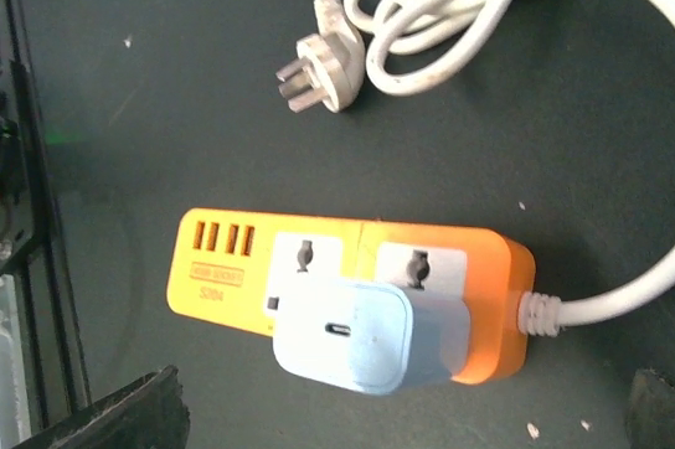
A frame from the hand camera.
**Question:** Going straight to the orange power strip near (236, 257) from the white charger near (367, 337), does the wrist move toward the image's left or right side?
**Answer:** Left

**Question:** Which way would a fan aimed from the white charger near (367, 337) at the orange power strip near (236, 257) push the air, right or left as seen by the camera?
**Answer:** Left

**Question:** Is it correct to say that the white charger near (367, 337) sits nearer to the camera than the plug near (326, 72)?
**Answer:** Yes

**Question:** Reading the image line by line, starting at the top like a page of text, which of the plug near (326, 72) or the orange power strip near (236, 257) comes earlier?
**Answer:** The plug

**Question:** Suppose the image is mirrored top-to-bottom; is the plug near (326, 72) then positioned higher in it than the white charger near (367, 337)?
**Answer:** No

